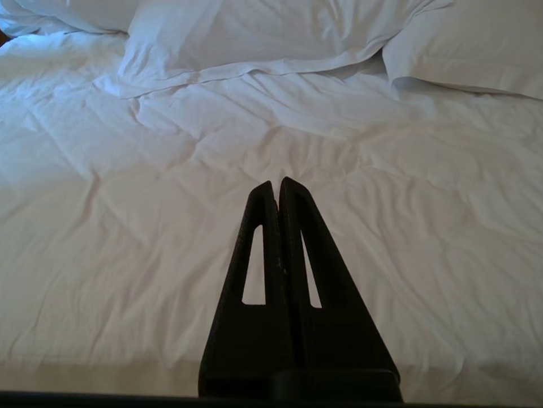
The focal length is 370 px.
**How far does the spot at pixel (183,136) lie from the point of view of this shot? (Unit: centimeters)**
around 69.3 centimeters

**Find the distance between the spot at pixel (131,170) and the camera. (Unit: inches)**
around 24.0 inches

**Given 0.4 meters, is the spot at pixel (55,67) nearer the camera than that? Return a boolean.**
false

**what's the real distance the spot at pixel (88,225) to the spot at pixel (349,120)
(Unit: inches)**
around 20.4 inches

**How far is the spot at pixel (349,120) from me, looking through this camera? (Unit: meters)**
around 0.746 meters

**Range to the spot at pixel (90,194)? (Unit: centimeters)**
around 56.2 centimeters

